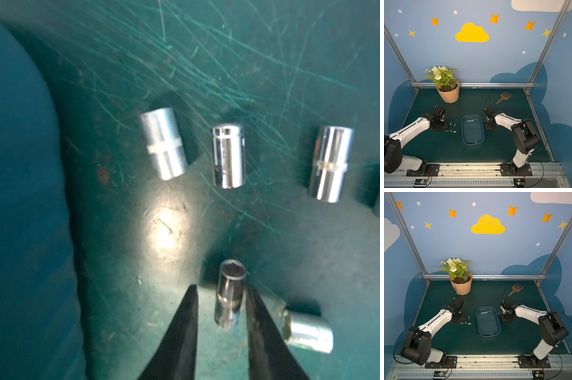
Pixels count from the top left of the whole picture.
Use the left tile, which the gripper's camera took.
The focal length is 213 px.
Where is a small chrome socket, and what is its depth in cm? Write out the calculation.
Position in the image: (230, 293)
Endpoints: (215, 291), (243, 296)
Size in pixels = √((243 - 215)² + (296 - 291)²) = 28 px
Real size ≈ 1.2 cm
Distance from the camera = focal length · real size / size in pixels = 213 · 1.2 / 28 = 9.1 cm
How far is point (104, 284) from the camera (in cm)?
10.4
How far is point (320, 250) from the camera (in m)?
0.095
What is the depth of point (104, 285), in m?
0.104
